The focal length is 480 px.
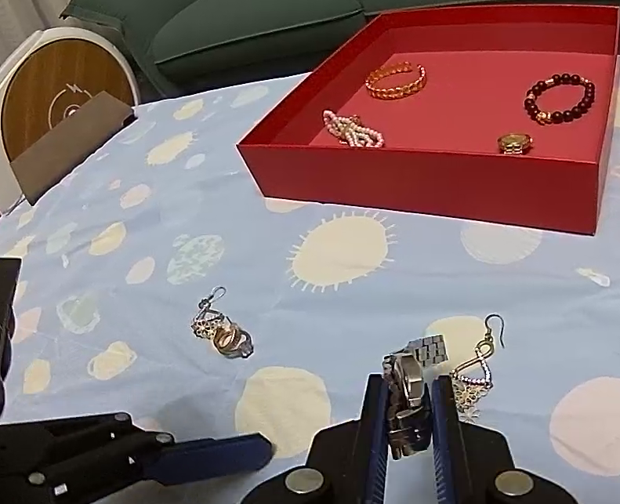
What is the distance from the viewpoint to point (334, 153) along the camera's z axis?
28.9cm

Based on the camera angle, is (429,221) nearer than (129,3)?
Yes

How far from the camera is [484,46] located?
1.356ft

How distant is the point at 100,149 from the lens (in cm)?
64.7

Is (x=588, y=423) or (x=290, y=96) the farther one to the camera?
(x=290, y=96)

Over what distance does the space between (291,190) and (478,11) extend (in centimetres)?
24.9

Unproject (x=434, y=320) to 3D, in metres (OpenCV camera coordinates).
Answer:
(0.061, 0.034, 0.231)

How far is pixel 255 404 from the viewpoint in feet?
0.78

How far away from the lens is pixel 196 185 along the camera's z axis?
431 mm

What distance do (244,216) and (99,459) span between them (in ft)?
0.74

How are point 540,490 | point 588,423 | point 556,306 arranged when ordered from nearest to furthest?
point 540,490, point 588,423, point 556,306

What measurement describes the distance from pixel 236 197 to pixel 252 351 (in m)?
0.16

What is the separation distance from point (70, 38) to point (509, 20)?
122.4cm

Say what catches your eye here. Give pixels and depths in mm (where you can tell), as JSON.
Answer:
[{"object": "red tray", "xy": [433, 190], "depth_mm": 268}, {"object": "silver watch", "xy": [409, 393]}]

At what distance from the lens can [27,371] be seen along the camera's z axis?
0.34m

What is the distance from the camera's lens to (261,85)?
552mm

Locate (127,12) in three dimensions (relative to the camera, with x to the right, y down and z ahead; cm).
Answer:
(-59.5, -72.0, 128.5)

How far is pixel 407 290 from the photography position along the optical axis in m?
0.25
